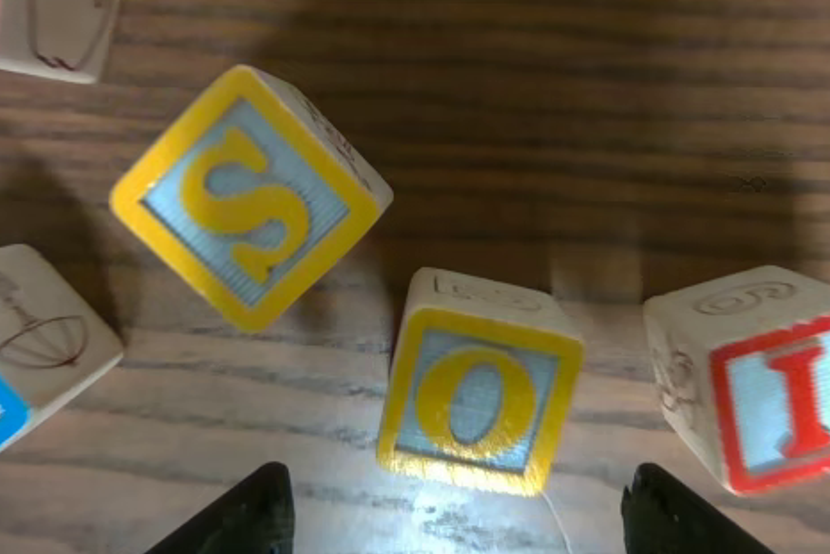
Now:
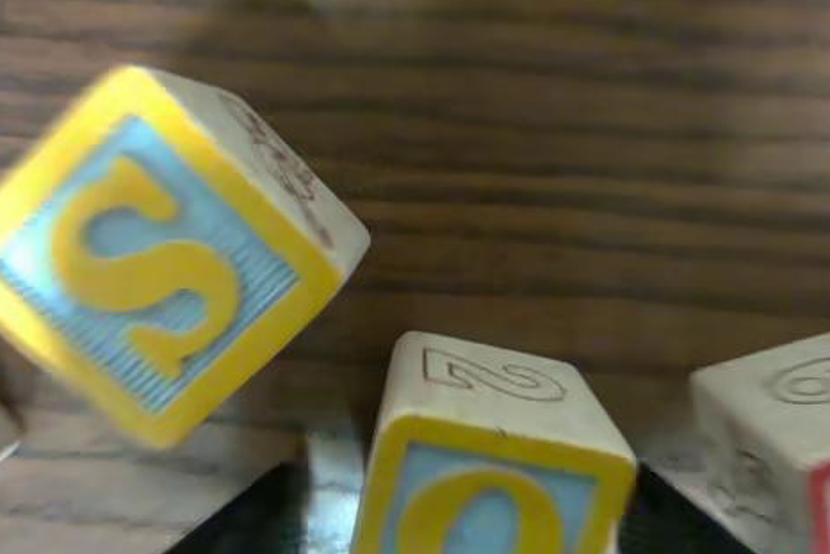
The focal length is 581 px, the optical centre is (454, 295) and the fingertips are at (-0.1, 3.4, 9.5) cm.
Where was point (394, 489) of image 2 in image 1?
[415, 363]
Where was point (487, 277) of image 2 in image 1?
[482, 227]
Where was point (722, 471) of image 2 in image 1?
[665, 374]
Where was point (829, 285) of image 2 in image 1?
[750, 233]
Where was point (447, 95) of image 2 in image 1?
[454, 86]
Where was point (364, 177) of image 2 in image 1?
[388, 149]
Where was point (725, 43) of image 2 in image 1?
[664, 45]
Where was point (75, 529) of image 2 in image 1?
[164, 425]
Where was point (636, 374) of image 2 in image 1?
[601, 304]
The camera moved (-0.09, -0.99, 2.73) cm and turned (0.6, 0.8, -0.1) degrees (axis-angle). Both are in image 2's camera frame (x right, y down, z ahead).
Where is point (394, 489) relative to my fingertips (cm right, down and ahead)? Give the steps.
In image 1: (415, 363)
Lens distortion: small
With the camera's turn undone = (415, 363) rotated by (-0.6, -0.8, 0.1) degrees = (407, 369)
Parallax in y = 369 − 489 = -120 px
Pixels from centre = 369 − 295 = 74 px
Depth = (focal length × move down − pixels from centre × move ahead) / parallax = (581 × (-0.99) − 74 × 2.73) / (-120) = (-575.19 − 202.02) / (-120) = -777.21 / (-120) = 6.5 cm
Right of the camera = (x − centre x) × depth / focal length = (394 − 454) × 6.5 / 581 = -0.7 cm
Down from the camera = (y − centre y) × depth / focal length = (489 − 295) × 6.5 / 581 = 2.2 cm
Offset = (right, down, depth) − fingertips = (-0.7, 2.2, 6.5) − (-0.1, 3.4, 9.5) = (-0.6, -1.2, -3.0) cm
If I closed now, would that point be between the fingertips? no
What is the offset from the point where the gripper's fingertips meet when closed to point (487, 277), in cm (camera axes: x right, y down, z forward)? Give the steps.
In image 1: (482, 227)
Lens distortion: small
With the camera's turn undone = (482, 227) rotated by (-0.6, -0.8, 0.1) degrees = (474, 233)
Parallax in y = 233 − 277 = -44 px
Pixels from centre = 233 − 295 = -62 px
Depth = (focal length × move down − pixels from centre × move ahead) / parallax = (581 × (-0.99) − (-62) × 2.73) / (-44) = (-575.19 − (-169.26)) / (-44) = -405.93 / (-44) = 9.2 cm
Right of the camera = (x − centre x) × depth / focal length = (487 − 454) × 9.2 / 581 = 0.5 cm
Down from the camera = (y − centre y) × depth / focal length = (277 − 295) × 9.2 / 581 = -0.3 cm
Offset = (right, down, depth) − fingertips = (0.5, -0.3, 9.2) − (-0.1, 3.4, 9.5) = (0.6, -3.7, -0.3) cm
If I closed now, would that point be between the fingertips? no
